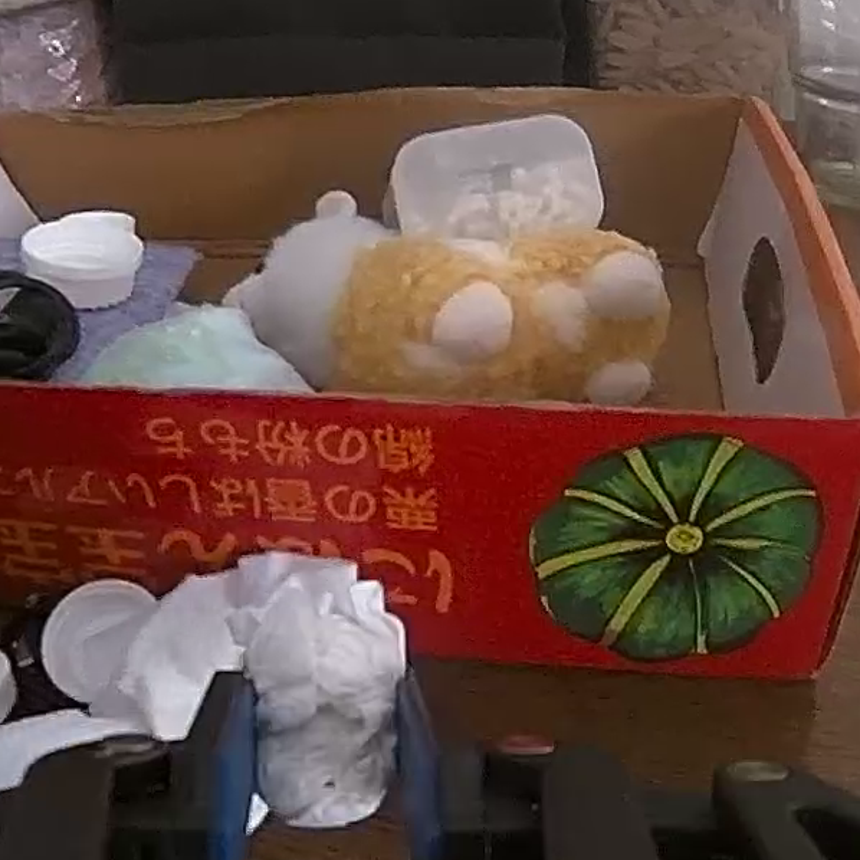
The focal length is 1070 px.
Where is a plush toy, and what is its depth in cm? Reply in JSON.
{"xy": [374, 311], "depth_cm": 27.8}
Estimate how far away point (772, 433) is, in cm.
18.6
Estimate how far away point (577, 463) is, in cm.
20.0
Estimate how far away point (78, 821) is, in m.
0.078
